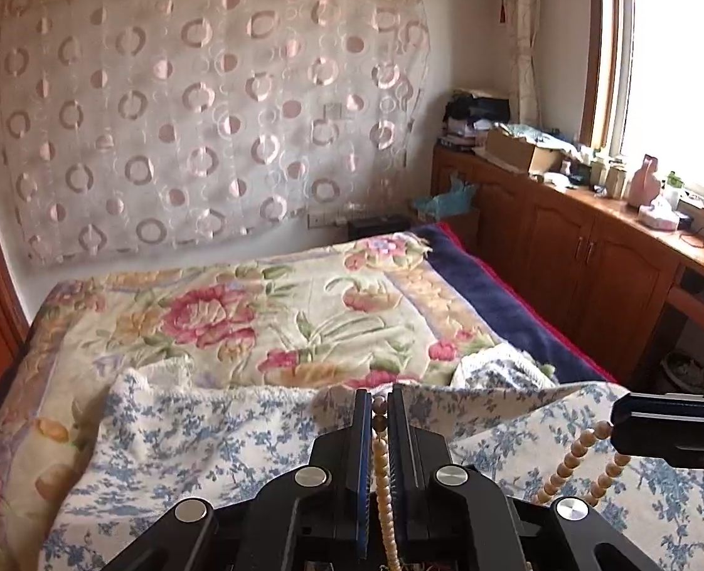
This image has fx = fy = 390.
**Question:** The surface at (364, 242) is how far from the camera? Use a full sentence.
**Answer:** The surface at (364, 242) has a depth from the camera of 1.41 metres.

**Question:** The surface at (694, 377) is how far from the camera? Use a full sentence.
**Answer:** The surface at (694, 377) has a depth from the camera of 1.09 metres.

**Question:** The surface at (234, 296) is how far from the camera? Use a full sentence.
**Answer:** The surface at (234, 296) has a depth from the camera of 1.11 metres.

**Question:** The surface at (305, 130) is how far from the camera? Use a full sentence.
**Answer:** The surface at (305, 130) has a depth from the camera of 1.84 metres.

**Question:** The surface at (131, 499) is how far from the camera? Use a full sentence.
**Answer:** The surface at (131, 499) has a depth from the camera of 0.38 metres.

**Question:** The surface at (275, 64) is how far from the camera? Use a full sentence.
**Answer:** The surface at (275, 64) has a depth from the camera of 1.62 metres.

**Question:** how far away is the surface at (528, 182) from the camera in this shot
Use a full sentence.
**Answer:** Relative to the camera, the surface at (528, 182) sits at a depth of 1.53 metres.

